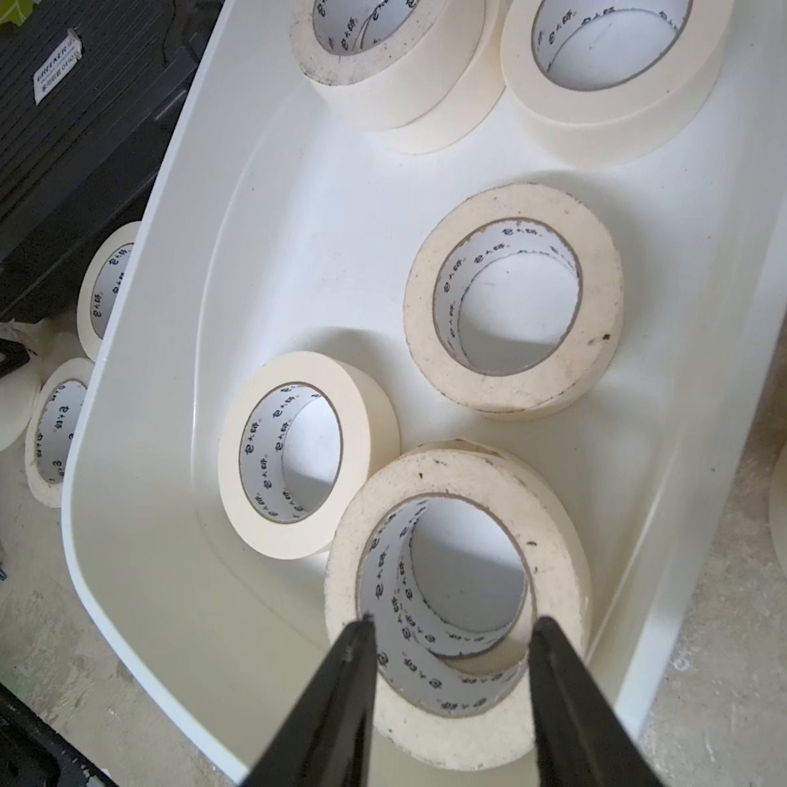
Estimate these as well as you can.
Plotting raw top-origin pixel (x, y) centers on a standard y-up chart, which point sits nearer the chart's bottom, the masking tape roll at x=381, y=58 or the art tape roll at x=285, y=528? the masking tape roll
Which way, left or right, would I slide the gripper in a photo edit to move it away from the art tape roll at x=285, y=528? right
